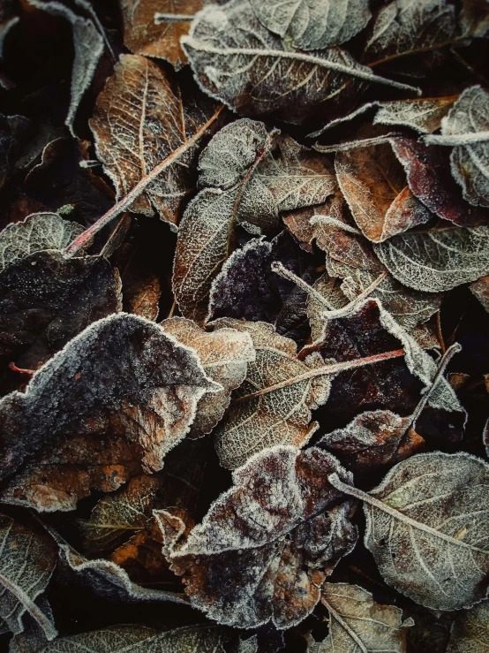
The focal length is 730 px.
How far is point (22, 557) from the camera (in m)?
0.20
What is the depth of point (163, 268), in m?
0.23
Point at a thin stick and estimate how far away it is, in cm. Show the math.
Pixel: (137, 190)
Endpoints: (66, 255), (223, 107)
Size in pixels = √((223 − 66)² + (255 − 107)²) = 216 px
Actual size ≈ 6.2 cm
Distance from the camera = focal length × actual size / size in pixels = 730 × 6.2 / 216 = 21.0 cm
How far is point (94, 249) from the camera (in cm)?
21.1
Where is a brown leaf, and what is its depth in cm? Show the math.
Pixel: (268, 542)
Endpoints: (208, 616), (334, 459)
Size in pixels = √((334 − 208)² + (616 − 459)²) = 201 px
Actual size ≈ 5.5 cm
Distance from the camera = focal length × actual size / size in pixels = 730 × 5.5 / 201 = 20.0 cm
